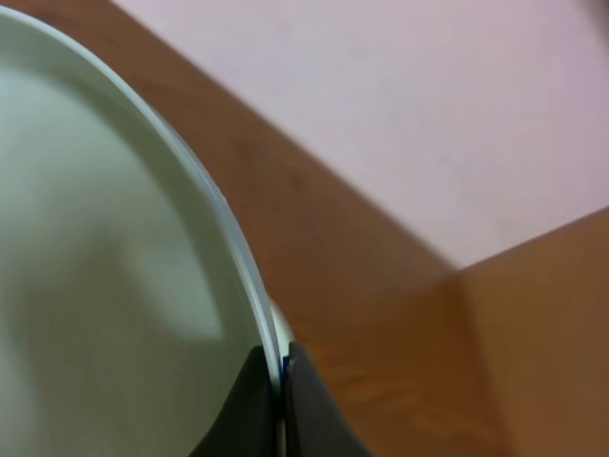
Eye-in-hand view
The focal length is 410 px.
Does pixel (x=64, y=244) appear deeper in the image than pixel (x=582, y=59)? No
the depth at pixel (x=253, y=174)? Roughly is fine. 50 cm
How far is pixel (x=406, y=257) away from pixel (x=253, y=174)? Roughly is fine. 33 cm
